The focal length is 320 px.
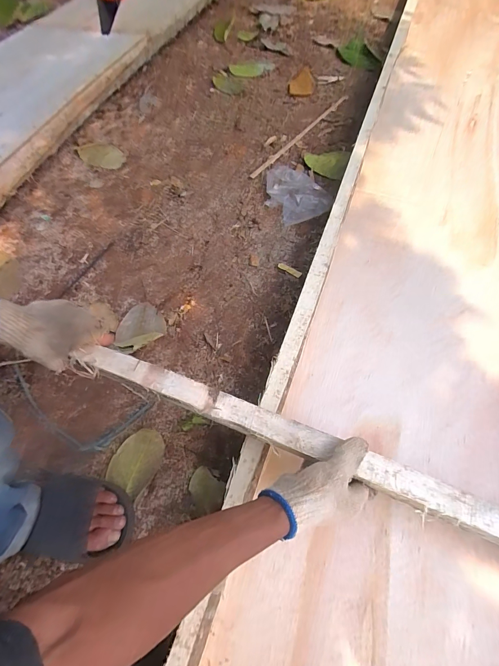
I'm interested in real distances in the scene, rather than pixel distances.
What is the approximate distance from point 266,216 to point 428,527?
2.279 ft

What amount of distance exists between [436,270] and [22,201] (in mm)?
990

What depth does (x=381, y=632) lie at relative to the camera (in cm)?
42.4

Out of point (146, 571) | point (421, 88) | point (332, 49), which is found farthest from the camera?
point (332, 49)

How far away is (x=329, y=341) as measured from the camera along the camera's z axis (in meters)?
0.610

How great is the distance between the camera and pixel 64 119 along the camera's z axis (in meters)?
0.776

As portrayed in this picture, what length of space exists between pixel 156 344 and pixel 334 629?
1.717 feet

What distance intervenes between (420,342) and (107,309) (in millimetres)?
629

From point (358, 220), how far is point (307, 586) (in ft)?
2.280

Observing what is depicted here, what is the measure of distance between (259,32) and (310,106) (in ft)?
1.131

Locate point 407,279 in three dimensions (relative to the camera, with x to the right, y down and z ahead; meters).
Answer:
(0.329, -0.112, 0.669)

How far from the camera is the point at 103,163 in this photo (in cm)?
88.6

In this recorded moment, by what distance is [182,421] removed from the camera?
576 mm

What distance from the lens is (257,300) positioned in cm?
69.1

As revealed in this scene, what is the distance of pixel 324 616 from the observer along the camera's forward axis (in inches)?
17.01

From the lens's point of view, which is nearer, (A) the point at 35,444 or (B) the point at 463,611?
(B) the point at 463,611

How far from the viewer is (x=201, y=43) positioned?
1088 mm

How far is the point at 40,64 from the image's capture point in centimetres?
85.0

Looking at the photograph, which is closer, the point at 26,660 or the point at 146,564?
the point at 26,660

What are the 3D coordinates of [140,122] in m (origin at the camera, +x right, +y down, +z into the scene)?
(-0.336, -0.650, 0.990)

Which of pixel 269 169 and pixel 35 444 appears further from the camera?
pixel 269 169

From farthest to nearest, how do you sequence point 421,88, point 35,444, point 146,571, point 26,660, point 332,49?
point 332,49 → point 421,88 → point 35,444 → point 146,571 → point 26,660

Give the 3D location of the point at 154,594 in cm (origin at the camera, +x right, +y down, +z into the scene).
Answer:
(-7.9, 21.7, 26.6)
